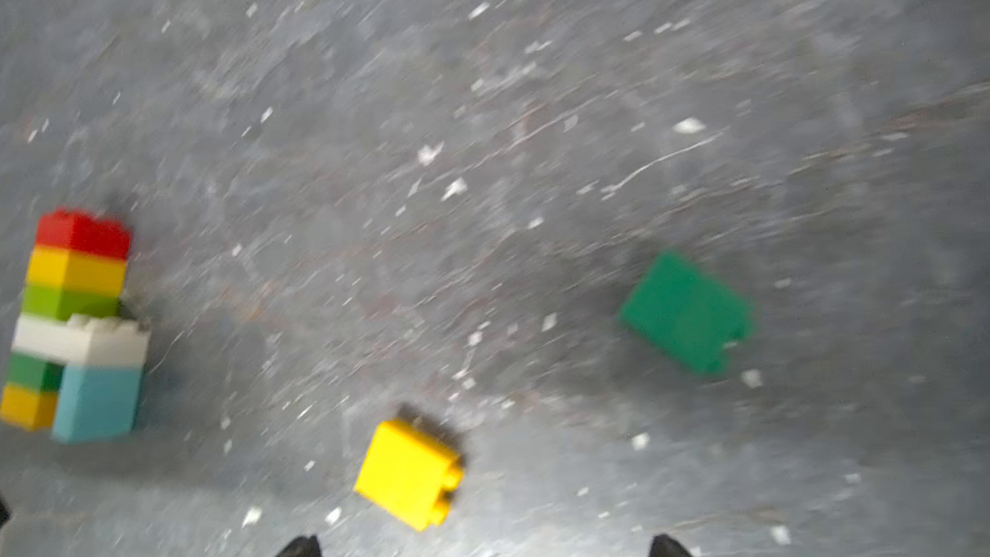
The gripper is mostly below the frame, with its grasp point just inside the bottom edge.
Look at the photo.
<question>To point the jaws dead-on at the green lego brick seen at (688, 314), how much should they move horizontally and vertically in the gripper frame? No need to be exact.</question>
<answer>8 centimeters right, then 1 centimeter up.</answer>
<question>Where does the yellow brick seen at (409, 476) sit, left or right, with respect to the gripper?</question>
<answer>Left.</answer>
